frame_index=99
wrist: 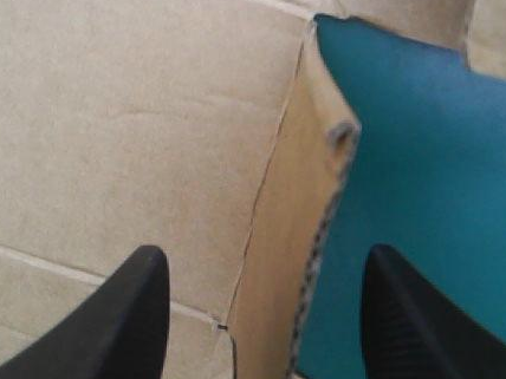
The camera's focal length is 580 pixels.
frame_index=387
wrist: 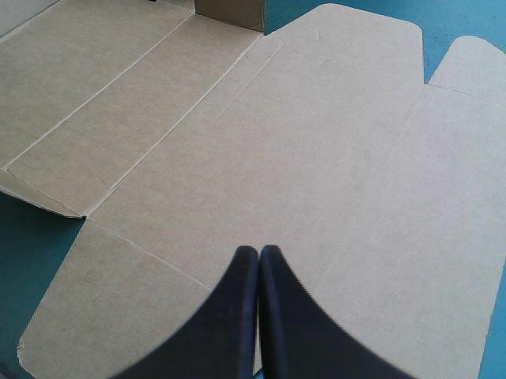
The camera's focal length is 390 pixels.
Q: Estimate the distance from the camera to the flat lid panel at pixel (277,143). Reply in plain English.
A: Its depth is about 13.8 in.
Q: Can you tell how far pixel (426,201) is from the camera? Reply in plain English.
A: It's roughly 12.1 in from the lens.
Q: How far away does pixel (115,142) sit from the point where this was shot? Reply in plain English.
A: It's roughly 14.2 in from the lens.
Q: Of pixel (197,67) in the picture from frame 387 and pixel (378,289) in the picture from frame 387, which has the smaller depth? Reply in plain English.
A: The closer one is pixel (378,289) in the picture from frame 387.
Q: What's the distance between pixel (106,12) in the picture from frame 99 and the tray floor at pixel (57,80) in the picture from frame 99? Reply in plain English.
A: My estimate is 1.0 in.
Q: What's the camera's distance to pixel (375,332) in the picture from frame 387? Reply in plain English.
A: Depth: 9.9 in.
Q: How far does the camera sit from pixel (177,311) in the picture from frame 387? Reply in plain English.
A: About 10.4 in.
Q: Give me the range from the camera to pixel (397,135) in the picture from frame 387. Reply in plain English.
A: About 13.8 in from the camera.
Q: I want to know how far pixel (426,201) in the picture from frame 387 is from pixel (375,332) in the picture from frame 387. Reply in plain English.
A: That's roughly 4.5 in.
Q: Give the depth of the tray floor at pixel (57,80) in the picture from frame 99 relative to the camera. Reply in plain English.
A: Close to 6.7 in.
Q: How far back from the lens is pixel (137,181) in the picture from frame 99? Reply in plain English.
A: Its depth is about 7.0 in.
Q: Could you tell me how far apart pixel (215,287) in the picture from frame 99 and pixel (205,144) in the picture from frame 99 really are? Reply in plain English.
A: 1.8 in or so.
